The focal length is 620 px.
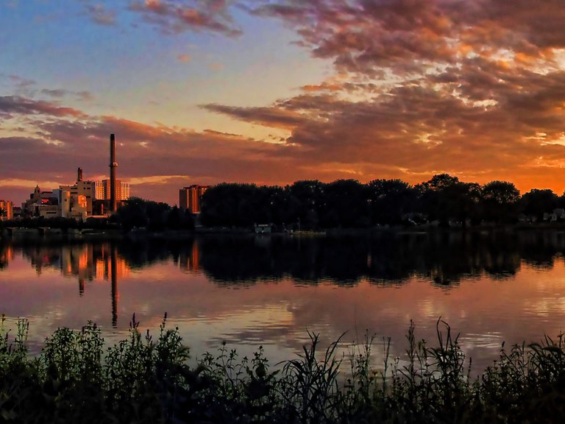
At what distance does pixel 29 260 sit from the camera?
219 feet

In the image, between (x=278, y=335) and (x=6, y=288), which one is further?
(x=6, y=288)

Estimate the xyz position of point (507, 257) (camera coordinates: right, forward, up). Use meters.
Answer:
(22.06, 60.32, -4.43)

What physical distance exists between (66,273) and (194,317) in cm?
2814

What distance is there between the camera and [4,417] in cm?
577

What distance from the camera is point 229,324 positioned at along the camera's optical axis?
24.1 m

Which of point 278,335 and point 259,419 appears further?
point 278,335

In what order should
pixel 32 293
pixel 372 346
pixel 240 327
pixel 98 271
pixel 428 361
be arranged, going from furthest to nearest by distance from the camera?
pixel 98 271
pixel 32 293
pixel 240 327
pixel 372 346
pixel 428 361

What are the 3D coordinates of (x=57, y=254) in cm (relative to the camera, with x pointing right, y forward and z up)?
(-2833, 7818, -534)

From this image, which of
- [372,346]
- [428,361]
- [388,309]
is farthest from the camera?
[388,309]

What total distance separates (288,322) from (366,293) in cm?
1074

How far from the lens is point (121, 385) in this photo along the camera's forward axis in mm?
10132

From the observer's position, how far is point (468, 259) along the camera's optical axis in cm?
5832

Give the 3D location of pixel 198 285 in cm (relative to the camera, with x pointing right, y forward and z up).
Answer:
(-541, 3976, -470)

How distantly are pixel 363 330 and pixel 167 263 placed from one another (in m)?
40.3

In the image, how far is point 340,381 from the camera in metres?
14.2

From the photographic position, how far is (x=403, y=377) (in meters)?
13.9

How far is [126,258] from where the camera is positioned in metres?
69.9

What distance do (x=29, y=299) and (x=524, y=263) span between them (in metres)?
38.4

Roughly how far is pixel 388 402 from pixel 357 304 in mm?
22879

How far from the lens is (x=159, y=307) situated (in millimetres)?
30066

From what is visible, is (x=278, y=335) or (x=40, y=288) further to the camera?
(x=40, y=288)

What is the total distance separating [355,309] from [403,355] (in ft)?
36.6
